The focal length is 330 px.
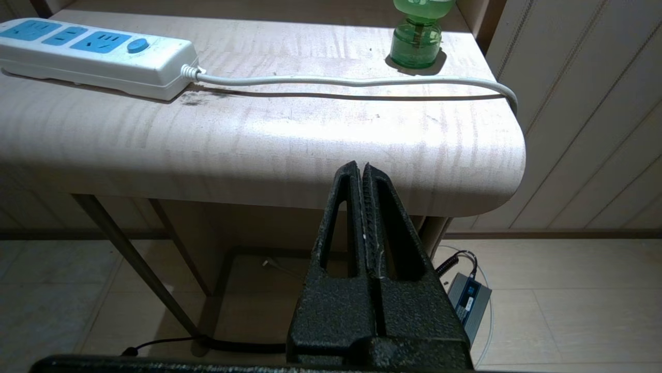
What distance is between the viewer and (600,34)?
2.036 feet

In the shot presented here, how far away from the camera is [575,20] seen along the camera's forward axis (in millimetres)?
598

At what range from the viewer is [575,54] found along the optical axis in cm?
65.1

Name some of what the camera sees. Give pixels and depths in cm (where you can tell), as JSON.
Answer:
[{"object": "power strip", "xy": [95, 48]}, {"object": "grey adapter", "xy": [468, 305]}, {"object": "green bottle", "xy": [417, 41], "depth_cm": 31.3}]

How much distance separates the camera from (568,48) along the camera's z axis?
64.2cm

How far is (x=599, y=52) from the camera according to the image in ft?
2.133
